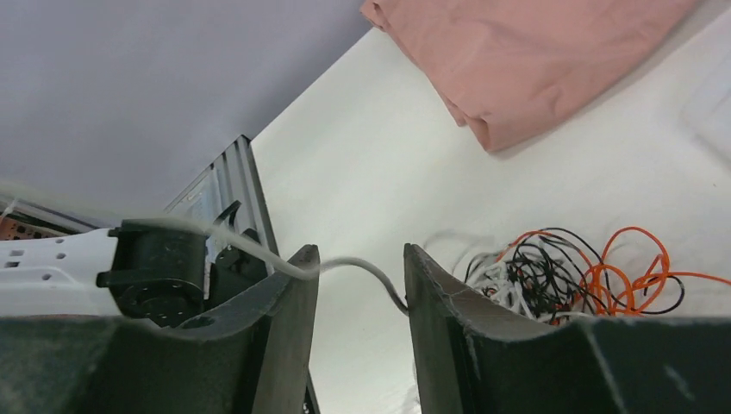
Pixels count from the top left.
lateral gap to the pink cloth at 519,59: 14 cm to the right
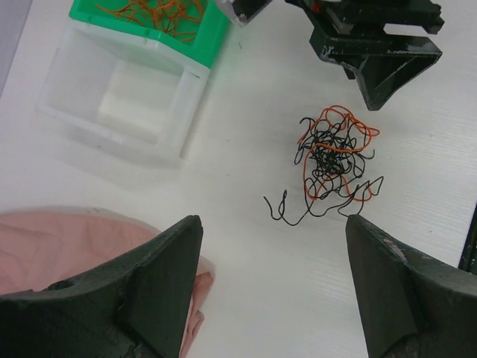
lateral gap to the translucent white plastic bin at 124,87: 21 cm to the left
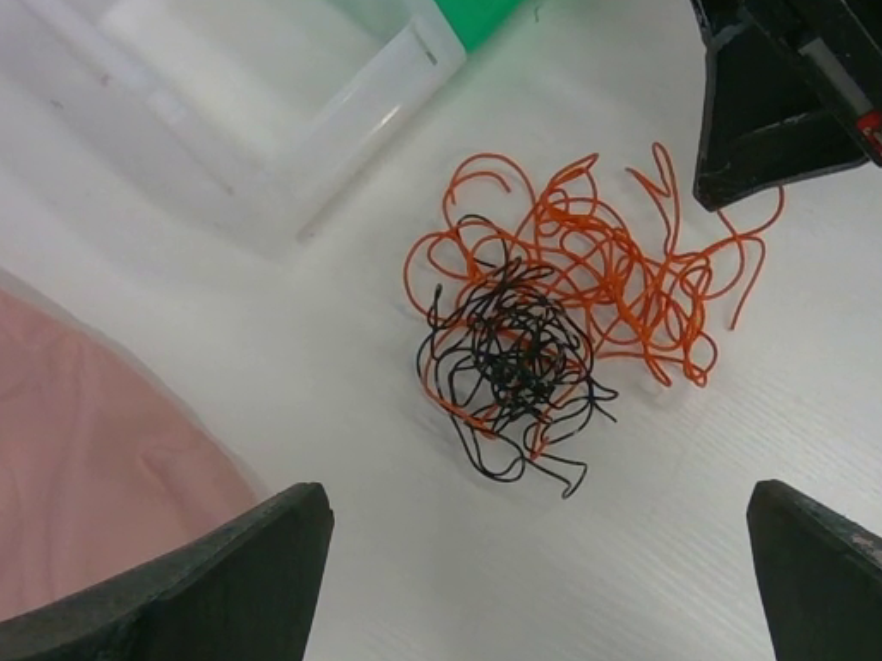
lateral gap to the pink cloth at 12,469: 23 cm to the left
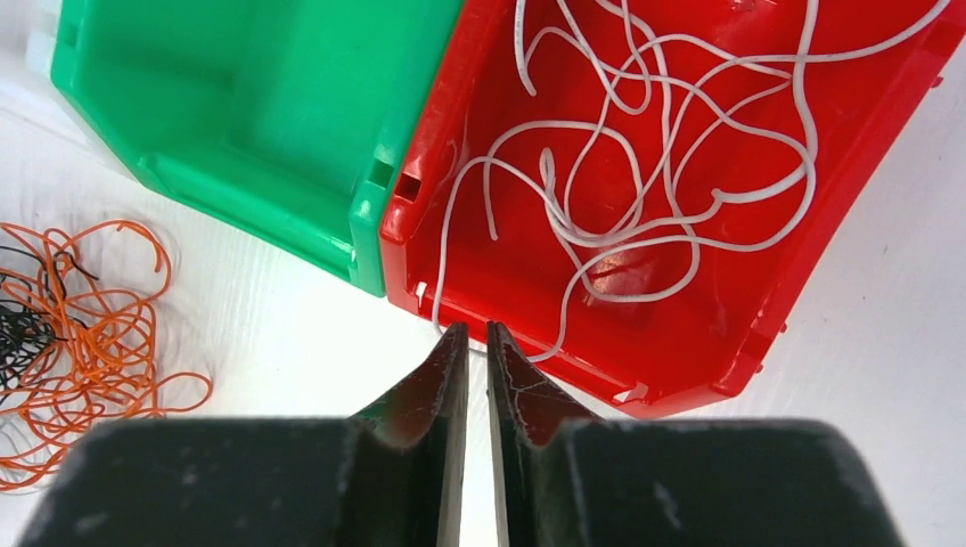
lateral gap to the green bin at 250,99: 11 cm to the left
